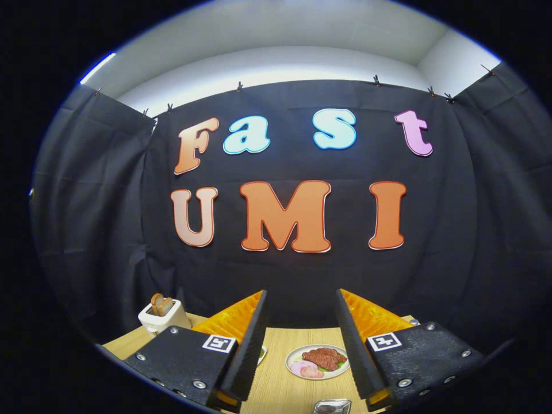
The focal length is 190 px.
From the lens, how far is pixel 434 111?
56.5 cm

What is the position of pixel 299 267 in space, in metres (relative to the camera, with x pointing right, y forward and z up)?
(0.089, 0.717, -0.279)

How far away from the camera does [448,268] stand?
0.53 meters

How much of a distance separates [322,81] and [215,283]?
4.179 ft

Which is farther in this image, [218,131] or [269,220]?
[218,131]

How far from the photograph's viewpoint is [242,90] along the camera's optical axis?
0.84m

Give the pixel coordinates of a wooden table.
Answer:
(280,385)

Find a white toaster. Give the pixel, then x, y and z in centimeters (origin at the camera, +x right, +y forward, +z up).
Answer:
(165, 321), at (-38.1, 41.9, -41.0)

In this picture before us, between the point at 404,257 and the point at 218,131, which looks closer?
the point at 404,257

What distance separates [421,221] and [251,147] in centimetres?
80.4

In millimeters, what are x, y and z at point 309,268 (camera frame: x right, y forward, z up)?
(127, 707, -280)

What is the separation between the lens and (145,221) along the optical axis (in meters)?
0.92

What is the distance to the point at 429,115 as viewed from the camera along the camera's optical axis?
1.900ft

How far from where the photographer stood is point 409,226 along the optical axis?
1.997 ft

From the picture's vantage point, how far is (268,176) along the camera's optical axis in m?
0.75

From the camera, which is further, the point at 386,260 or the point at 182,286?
the point at 182,286

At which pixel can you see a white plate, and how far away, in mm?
(298, 355), 417 mm

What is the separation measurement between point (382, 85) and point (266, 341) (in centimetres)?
143.2

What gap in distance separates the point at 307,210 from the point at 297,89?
2.244 feet

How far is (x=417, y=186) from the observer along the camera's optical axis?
0.60 m
